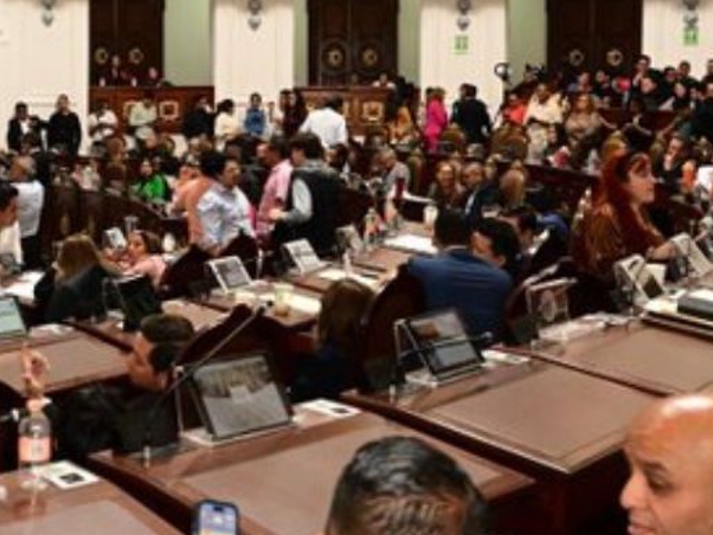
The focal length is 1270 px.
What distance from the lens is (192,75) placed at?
20.6 metres

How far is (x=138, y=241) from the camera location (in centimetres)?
758

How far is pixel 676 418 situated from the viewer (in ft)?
7.30

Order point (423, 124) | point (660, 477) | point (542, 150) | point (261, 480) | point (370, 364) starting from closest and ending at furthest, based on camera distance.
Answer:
point (660, 477) < point (261, 480) < point (370, 364) < point (542, 150) < point (423, 124)

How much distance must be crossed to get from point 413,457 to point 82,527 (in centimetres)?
106

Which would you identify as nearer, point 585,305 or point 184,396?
point 184,396

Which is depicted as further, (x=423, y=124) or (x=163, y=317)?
(x=423, y=124)

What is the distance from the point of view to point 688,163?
36.6 feet

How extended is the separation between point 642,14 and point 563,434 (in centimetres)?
1614

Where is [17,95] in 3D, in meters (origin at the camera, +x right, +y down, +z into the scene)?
(-4.65, -2.36, 16.94)

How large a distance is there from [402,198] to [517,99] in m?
4.69

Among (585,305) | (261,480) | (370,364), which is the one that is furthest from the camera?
(585,305)

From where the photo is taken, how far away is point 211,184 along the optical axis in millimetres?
8668

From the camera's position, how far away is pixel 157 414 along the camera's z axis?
318cm

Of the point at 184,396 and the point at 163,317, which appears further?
the point at 163,317

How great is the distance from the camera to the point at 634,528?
7.31 feet

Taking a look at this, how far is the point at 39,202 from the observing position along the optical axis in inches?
423

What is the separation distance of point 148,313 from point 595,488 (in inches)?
89.4

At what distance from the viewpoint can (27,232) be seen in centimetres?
1086

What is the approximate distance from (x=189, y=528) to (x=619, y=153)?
16.1 ft

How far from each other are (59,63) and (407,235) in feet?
34.1

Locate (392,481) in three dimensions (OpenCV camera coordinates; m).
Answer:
(0.05, 0.30, 1.81)

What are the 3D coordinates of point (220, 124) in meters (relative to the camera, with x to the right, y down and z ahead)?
(-1.92, -2.02, 17.74)
